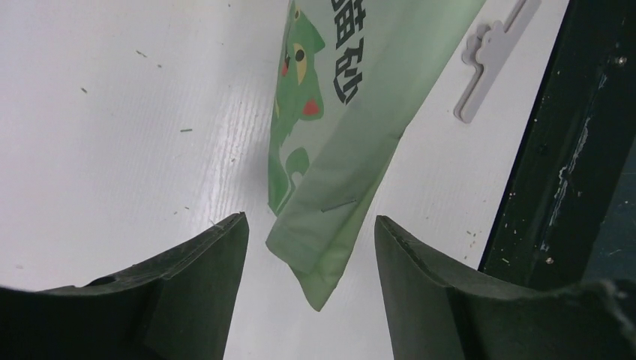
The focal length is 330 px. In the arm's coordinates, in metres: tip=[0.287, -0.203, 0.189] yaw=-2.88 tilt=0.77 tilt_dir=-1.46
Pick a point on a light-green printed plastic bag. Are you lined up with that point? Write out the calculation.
Light-green printed plastic bag: at (325, 161)
Spot straight below the gripper: (311, 219)
Gap right in the image ≈ 0.001 m
Gap up in the image ≈ 0.029 m
Image right, in the arm's axes = (cos(yaw), sin(yaw)) = (cos(-2.88), sin(-2.88)) = (-0.966, -0.259)
Image up, in the arm's axes = (-sin(yaw), cos(yaw)) = (0.259, -0.966)
Move = gap right × image right + gap up × image up = 0.001 × (-0.966, -0.259) + 0.029 × (0.259, -0.966) = (0.007, -0.028) m
Target = tip + move = (0.287, -0.203) + (0.007, -0.028) = (0.294, -0.231) m
Length of the move = √(0.007² + (-0.028)²) = 0.029 m
Lined up (within 0.02 m)? 0.029 ≥ 0.02, so no
